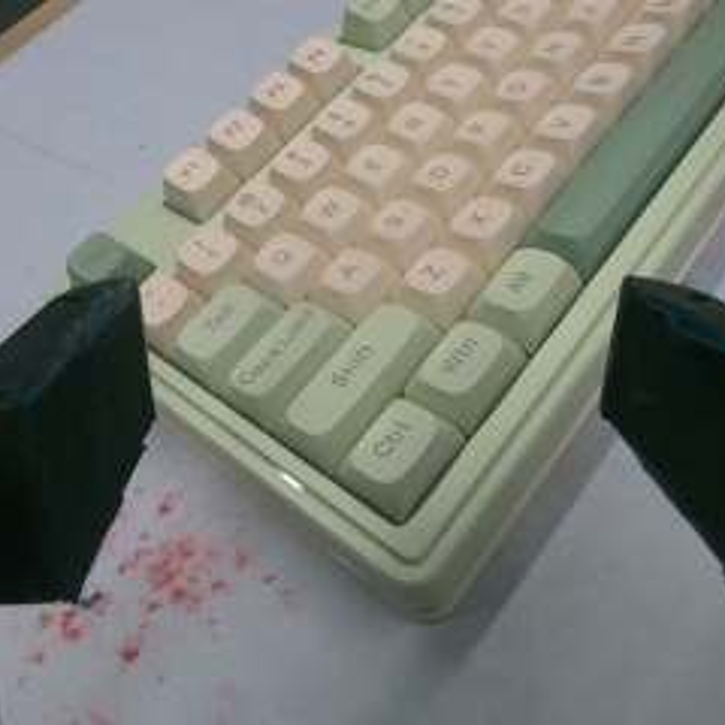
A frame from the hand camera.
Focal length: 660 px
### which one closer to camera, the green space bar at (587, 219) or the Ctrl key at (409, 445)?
The Ctrl key, it seems.

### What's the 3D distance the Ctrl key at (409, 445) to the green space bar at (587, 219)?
I get 69 millimeters.

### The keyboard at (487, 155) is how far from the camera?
About 172 millimeters from the camera.

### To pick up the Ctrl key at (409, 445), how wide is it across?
I'd say 17 millimeters.

